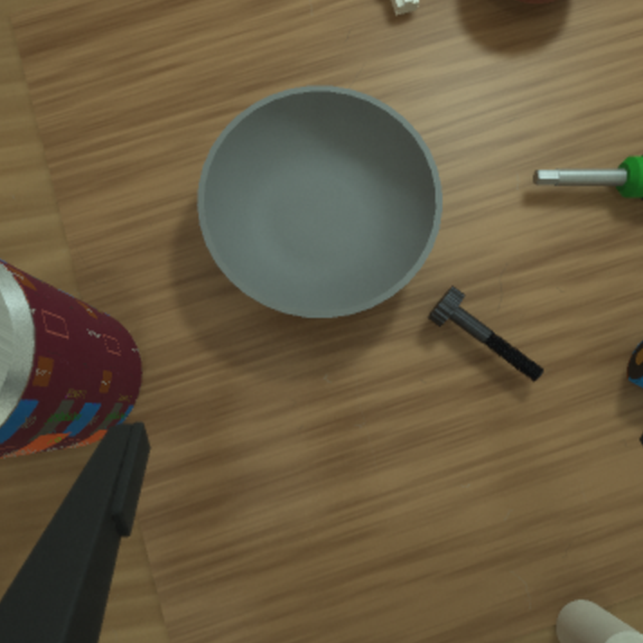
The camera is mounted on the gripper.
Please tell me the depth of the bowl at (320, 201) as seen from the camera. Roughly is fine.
around 29 centimeters
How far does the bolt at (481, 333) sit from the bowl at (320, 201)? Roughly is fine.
around 10 centimeters
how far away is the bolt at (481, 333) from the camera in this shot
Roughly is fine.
around 27 centimeters
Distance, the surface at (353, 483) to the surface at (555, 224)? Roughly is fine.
around 16 centimeters
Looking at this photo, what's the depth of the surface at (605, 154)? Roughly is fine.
around 30 centimeters
